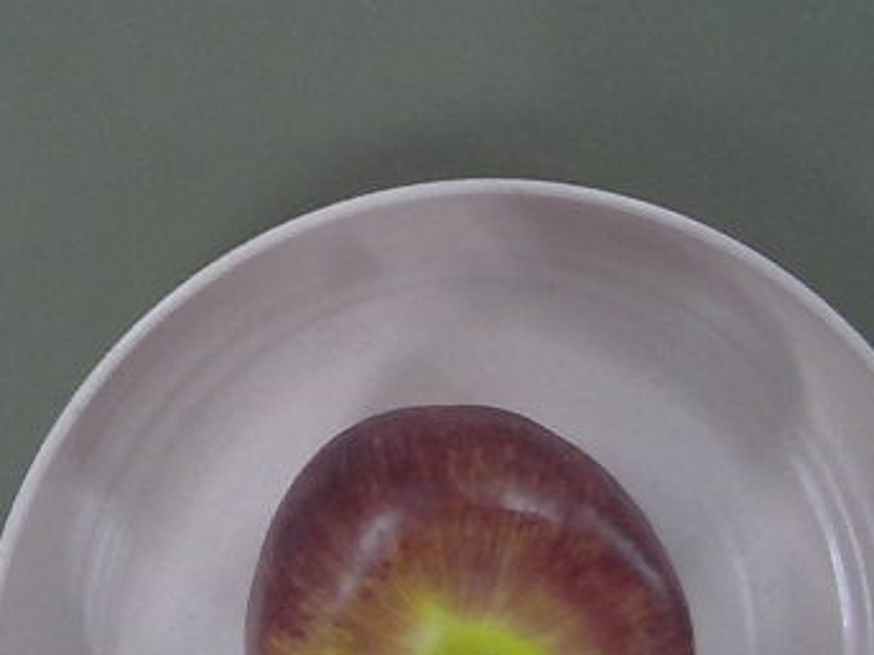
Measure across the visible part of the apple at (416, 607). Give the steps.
Physical size ≈ 7.3 cm
Edges: (248, 607), (686, 607)
Size in pixels = 686 - 248 = 438 px
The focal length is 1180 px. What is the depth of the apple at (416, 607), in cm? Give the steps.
Depth = focal length · physical size / size in pixels = 1180 · 7.3 / 438 = 19.7 cm
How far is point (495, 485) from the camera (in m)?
0.194
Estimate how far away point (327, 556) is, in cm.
19.5
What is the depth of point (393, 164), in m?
0.266
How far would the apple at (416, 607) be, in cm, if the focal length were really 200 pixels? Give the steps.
Depth = focal length · physical size / size in pixels = 200 · 7.3 / 438 = 3.3 cm
